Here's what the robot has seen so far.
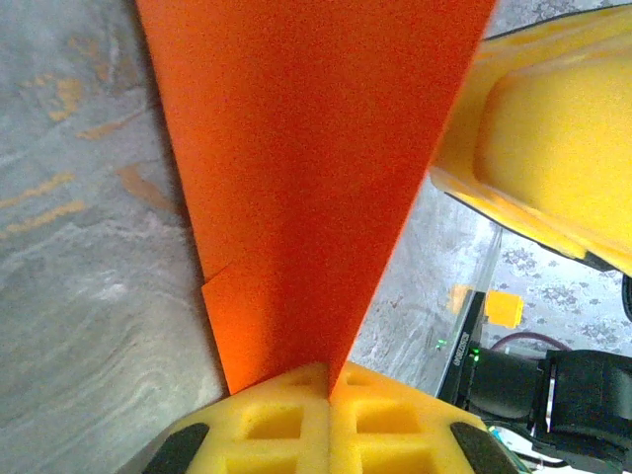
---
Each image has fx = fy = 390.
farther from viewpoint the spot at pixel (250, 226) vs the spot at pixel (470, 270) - The spot at pixel (470, 270).
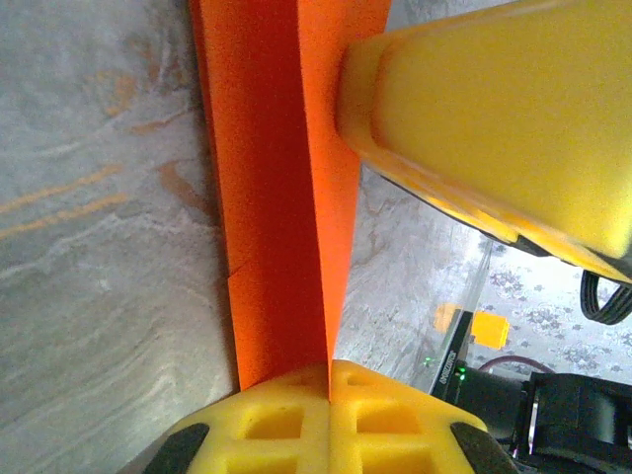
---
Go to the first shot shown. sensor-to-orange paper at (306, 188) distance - 6 cm.
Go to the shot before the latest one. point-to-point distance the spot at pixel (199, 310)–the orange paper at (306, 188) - 3 cm.
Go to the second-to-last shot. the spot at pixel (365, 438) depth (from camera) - 6 cm.
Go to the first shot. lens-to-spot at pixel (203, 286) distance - 6 cm.
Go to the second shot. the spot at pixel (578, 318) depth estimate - 61 cm.
